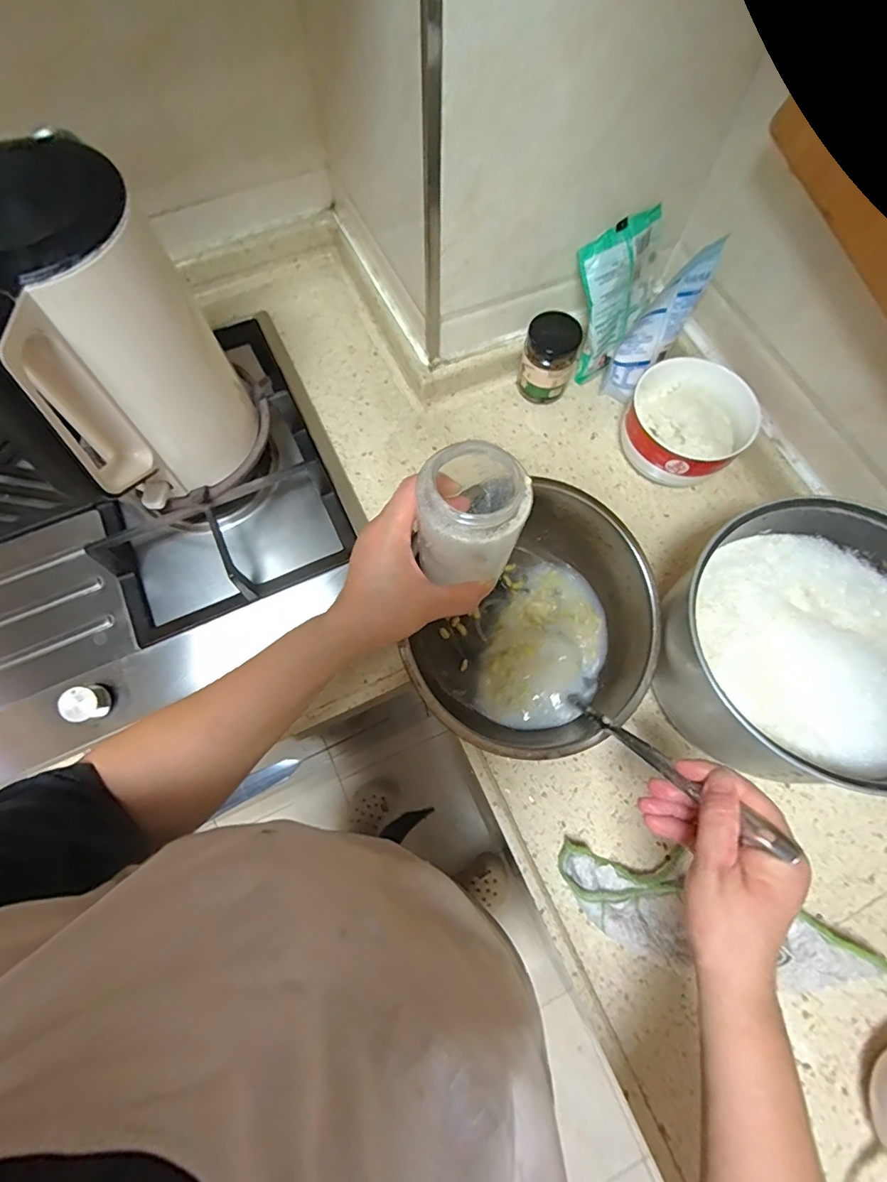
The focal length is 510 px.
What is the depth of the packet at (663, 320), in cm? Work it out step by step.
Opposite edges: (723, 237), (614, 399)
Actual size ≈ 21.5 cm
Size in the image = √((723 − 614)² + (399 − 237)²) = 195 px
Depth = focal length × actual size / size in the image = 510 × 21.5 / 195 = 56.2 cm
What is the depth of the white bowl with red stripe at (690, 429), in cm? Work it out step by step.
Opposite edges: (620, 422), (761, 421)
Actual size ≈ 15.7 cm
Size in the image = √((761 − 620)² + (422 − 421)²) = 141 px
Depth = focal length × actual size / size in the image = 510 × 15.7 / 141 = 56.8 cm
